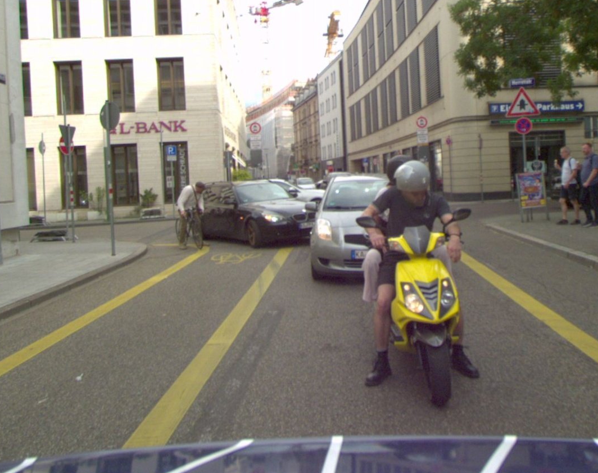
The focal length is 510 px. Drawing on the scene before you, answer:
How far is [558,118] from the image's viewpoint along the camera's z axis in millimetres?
24418

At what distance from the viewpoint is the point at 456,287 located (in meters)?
3.41

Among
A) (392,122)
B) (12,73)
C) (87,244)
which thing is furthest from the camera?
(392,122)

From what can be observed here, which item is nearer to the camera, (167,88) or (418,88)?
(167,88)

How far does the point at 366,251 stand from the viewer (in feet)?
11.9

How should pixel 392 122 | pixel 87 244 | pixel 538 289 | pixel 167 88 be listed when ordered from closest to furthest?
pixel 538 289, pixel 87 244, pixel 167 88, pixel 392 122

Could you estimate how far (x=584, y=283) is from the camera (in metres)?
7.27

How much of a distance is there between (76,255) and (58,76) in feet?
53.8

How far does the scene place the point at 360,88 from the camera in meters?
53.9

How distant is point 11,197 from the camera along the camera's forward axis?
36.1 feet

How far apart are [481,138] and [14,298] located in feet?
66.2

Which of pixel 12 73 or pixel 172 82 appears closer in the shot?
pixel 12 73

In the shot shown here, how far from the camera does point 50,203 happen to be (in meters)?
25.3

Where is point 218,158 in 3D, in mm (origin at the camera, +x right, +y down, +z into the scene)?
(-3771, -3874, 24992)

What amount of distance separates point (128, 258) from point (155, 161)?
47.9 feet

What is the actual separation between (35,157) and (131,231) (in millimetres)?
9783

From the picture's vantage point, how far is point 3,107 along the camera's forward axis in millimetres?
10686

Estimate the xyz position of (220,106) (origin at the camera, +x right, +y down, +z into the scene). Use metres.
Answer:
(-3.77, -6.46, 25.05)

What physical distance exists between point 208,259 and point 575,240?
24.6ft

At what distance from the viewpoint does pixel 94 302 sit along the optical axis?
26.0ft

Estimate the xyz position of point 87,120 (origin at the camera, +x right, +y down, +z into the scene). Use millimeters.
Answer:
(-9929, -5628, 24825)

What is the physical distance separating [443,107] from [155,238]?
58.3 feet

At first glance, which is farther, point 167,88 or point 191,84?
point 167,88
